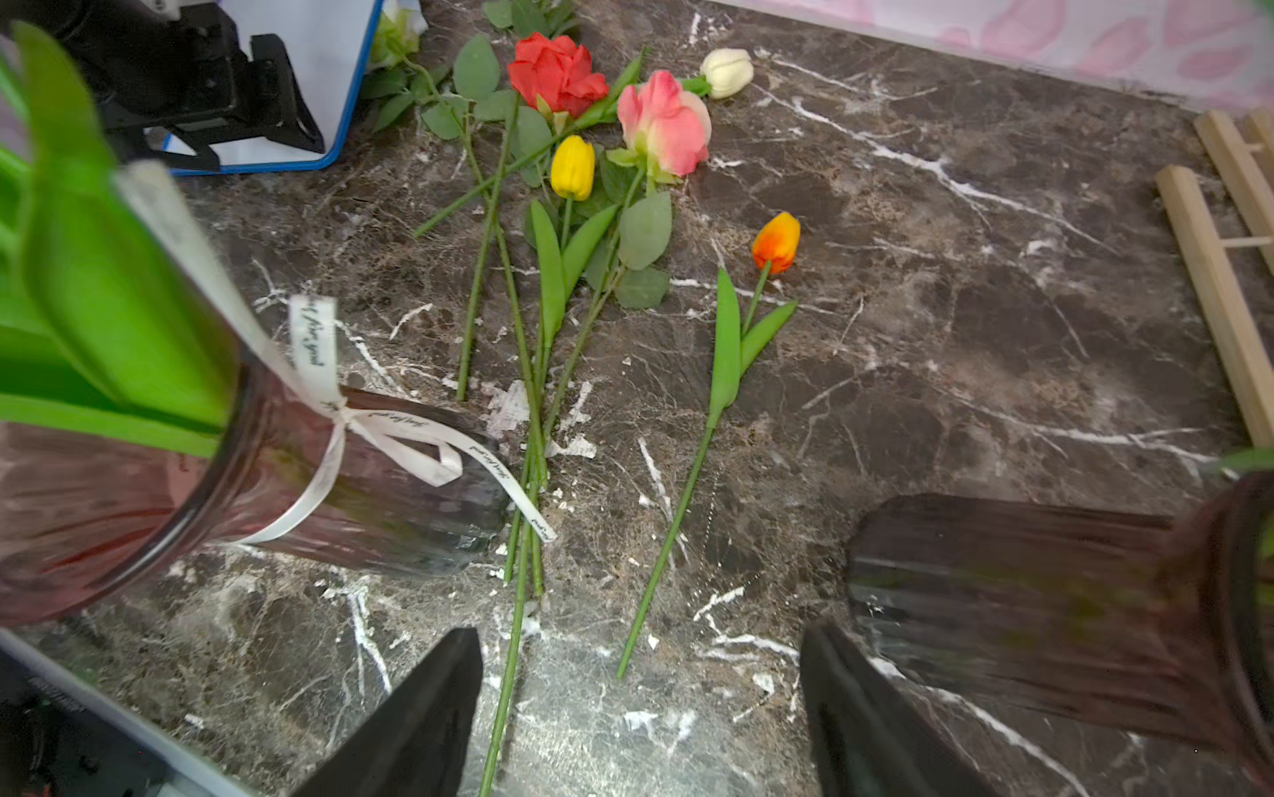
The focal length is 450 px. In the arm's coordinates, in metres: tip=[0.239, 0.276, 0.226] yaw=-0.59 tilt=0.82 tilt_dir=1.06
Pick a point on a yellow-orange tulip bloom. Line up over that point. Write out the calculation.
Yellow-orange tulip bloom: at (776, 242)
Going straight down, the gripper lands at: (660, 602)
Offset right in the picture: about 0.091 m
Offset up in the picture: about 0.235 m
Picture right, in the arm's axes = (cos(yaw), sin(yaw)) = (cos(-0.59), sin(-0.59)) = (0.831, -0.556)
Picture up, in the arm's axes = (-sin(yaw), cos(yaw)) = (0.556, 0.831)
Move = offset right * picture right + offset up * picture up = 0.091 * (0.831, -0.556) + 0.235 * (0.556, 0.831) = (0.206, 0.145) m
Goal = tip + move = (0.239, 0.276) + (0.206, 0.145) = (0.445, 0.421) m
Distance to move = sqrt(0.206^2 + 0.145^2) = 0.252 m
Lined up already (within 0.02 m)? 0.252 >= 0.02, so no
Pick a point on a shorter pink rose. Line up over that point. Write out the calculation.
Shorter pink rose: at (665, 120)
Going straight down, the gripper lands at: (660, 602)
Offset right in the picture: about 0.009 m
Offset up in the picture: about 0.331 m
Picture right, in the arm's axes = (cos(yaw), sin(yaw)) = (cos(-0.59), sin(-0.59)) = (0.831, -0.556)
Picture up, in the arm's axes = (-sin(yaw), cos(yaw)) = (0.556, 0.831)
Move = offset right * picture right + offset up * picture up = 0.009 * (0.831, -0.556) + 0.331 * (0.556, 0.831) = (0.192, 0.270) m
Goal = tip + move = (0.239, 0.276) + (0.192, 0.270) = (0.431, 0.546) m
Distance to move = sqrt(0.192^2 + 0.270^2) = 0.331 m
Lined up already (within 0.02 m)? 0.331 >= 0.02, so no
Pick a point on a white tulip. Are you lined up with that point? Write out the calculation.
White tulip: at (727, 64)
Going straight down, the gripper lands at: (660, 602)
Offset right in the picture: about 0.065 m
Offset up in the picture: about 0.405 m
Picture right, in the arm's axes = (cos(yaw), sin(yaw)) = (cos(-0.59), sin(-0.59)) = (0.831, -0.556)
Picture up, in the arm's axes = (-sin(yaw), cos(yaw)) = (0.556, 0.831)
Move = offset right * picture right + offset up * picture up = 0.065 * (0.831, -0.556) + 0.405 * (0.556, 0.831) = (0.279, 0.300) m
Goal = tip + move = (0.239, 0.276) + (0.279, 0.300) = (0.518, 0.576) m
Distance to move = sqrt(0.279^2 + 0.300^2) = 0.410 m
Lined up (within 0.02 m)? 0.410 >= 0.02, so no
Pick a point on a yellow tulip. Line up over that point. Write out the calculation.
Yellow tulip: at (577, 159)
Going straight down, the gripper lands at: (660, 602)
Offset right in the picture: about -0.062 m
Offset up in the picture: about 0.311 m
Picture right, in the arm's axes = (cos(yaw), sin(yaw)) = (cos(-0.59), sin(-0.59)) = (0.831, -0.556)
Picture up, in the arm's axes = (-sin(yaw), cos(yaw)) = (0.556, 0.831)
Move = offset right * picture right + offset up * picture up = -0.062 * (0.831, -0.556) + 0.311 * (0.556, 0.831) = (0.121, 0.293) m
Goal = tip + move = (0.239, 0.276) + (0.121, 0.293) = (0.360, 0.569) m
Distance to move = sqrt(0.121^2 + 0.293^2) = 0.317 m
Lined up already (within 0.02 m)? 0.317 >= 0.02, so no
